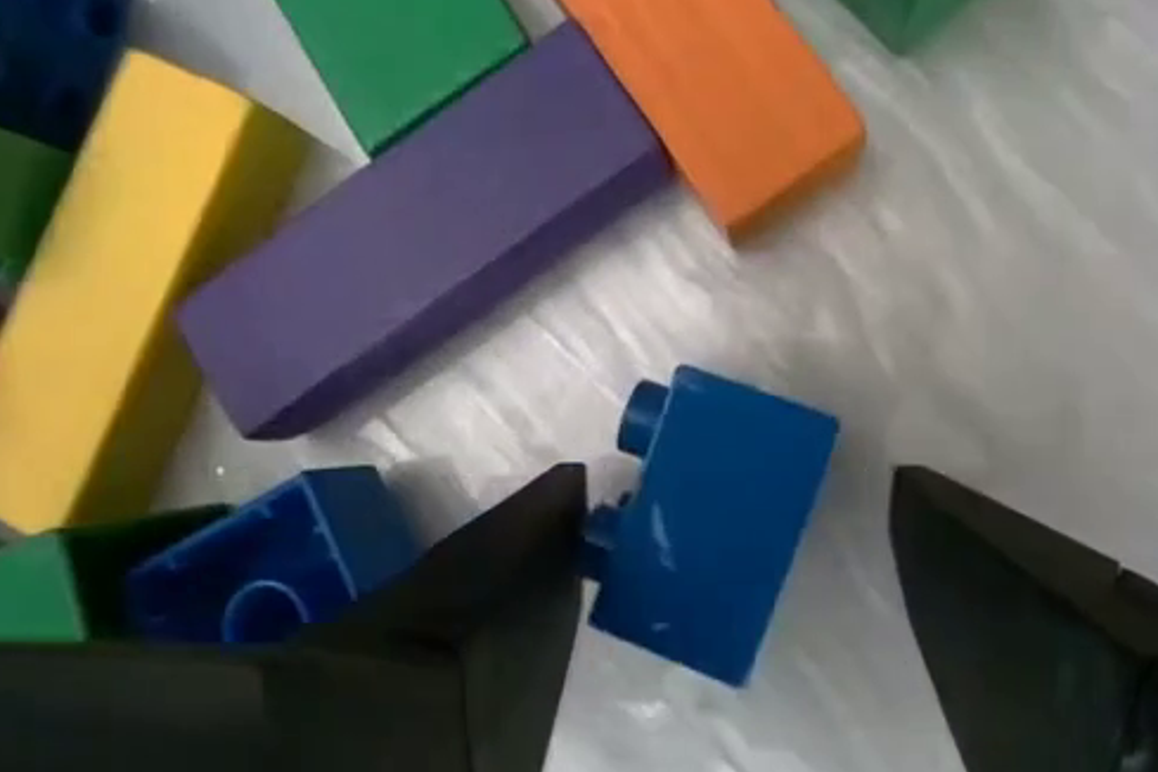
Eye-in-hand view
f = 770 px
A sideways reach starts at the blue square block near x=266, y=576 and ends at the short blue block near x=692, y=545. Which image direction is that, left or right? Right.
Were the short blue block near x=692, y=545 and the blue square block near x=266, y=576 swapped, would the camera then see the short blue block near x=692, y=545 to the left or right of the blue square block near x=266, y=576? Left.
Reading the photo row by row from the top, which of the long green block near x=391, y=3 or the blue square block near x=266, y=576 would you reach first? The long green block.
